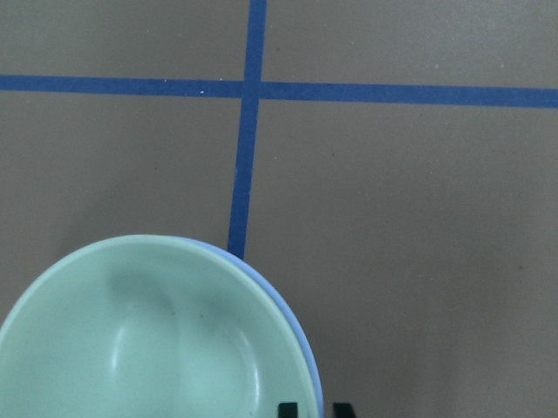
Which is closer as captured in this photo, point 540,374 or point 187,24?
point 540,374

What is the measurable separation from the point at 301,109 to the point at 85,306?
0.480 ft

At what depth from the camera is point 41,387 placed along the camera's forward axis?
0.18 metres

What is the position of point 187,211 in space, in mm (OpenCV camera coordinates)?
(-51, 2, 225)

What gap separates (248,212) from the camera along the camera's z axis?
0.22 metres

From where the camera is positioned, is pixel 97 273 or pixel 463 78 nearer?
pixel 97 273

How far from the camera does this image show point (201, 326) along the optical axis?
0.651 feet

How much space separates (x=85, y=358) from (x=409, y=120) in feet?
0.66

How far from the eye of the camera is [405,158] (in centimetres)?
21.0

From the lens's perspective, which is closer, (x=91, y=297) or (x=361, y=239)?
(x=91, y=297)

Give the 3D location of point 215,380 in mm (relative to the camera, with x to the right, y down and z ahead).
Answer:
(-31, 85, 197)

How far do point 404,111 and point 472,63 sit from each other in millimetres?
43

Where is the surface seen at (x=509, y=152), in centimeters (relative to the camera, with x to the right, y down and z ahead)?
(11.6, -2.8, 20.3)

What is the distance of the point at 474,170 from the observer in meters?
0.20

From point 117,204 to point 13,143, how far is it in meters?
0.08

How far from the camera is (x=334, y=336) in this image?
208 millimetres

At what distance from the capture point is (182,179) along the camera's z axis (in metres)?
0.23

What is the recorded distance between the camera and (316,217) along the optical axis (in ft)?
0.70

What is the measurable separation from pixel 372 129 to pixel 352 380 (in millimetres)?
131

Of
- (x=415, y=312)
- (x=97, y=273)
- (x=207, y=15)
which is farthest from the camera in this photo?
(x=207, y=15)

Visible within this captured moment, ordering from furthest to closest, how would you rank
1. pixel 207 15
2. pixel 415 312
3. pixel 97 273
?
pixel 207 15, pixel 415 312, pixel 97 273

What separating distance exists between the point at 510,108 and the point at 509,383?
13.7 centimetres

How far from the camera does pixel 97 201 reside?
23.4 cm
